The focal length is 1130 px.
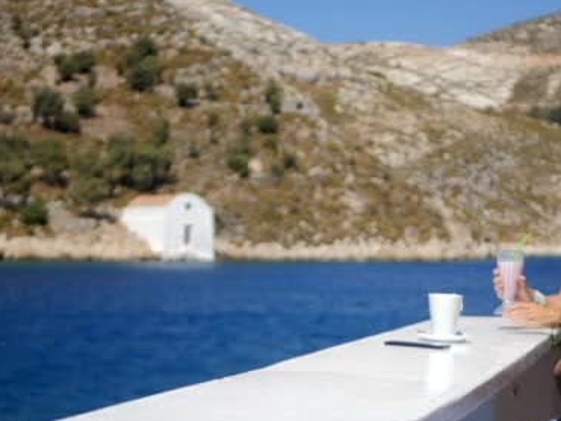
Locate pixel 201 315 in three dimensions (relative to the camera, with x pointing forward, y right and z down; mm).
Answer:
(31935, -2204, 2953)

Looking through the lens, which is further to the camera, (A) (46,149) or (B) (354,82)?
(B) (354,82)

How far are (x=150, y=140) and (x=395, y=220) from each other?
1237 centimetres

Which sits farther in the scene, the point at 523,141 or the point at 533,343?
the point at 523,141

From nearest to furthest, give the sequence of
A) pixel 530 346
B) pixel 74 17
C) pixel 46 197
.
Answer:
pixel 530 346, pixel 46 197, pixel 74 17

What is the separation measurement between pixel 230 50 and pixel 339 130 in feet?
27.7

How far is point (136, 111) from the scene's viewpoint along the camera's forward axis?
181 ft

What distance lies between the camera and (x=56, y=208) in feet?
158

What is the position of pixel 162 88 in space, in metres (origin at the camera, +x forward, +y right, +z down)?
(56.69, -5.85, -6.06)

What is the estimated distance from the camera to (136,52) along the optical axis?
5765cm

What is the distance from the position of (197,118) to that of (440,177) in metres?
13.0

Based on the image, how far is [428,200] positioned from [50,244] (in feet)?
63.4

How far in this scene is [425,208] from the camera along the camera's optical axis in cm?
5615

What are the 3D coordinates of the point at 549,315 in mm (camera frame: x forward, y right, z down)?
(2769, 666, 260)

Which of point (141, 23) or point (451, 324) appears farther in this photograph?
point (141, 23)

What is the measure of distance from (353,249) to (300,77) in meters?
17.6

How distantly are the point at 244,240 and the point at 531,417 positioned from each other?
48644mm

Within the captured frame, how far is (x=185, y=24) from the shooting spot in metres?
65.4

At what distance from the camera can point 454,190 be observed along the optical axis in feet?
192

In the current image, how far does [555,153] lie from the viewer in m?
65.4

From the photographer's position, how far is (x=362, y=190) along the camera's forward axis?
54024mm

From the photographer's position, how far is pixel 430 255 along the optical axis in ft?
179

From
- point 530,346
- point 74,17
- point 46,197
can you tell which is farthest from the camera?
point 74,17
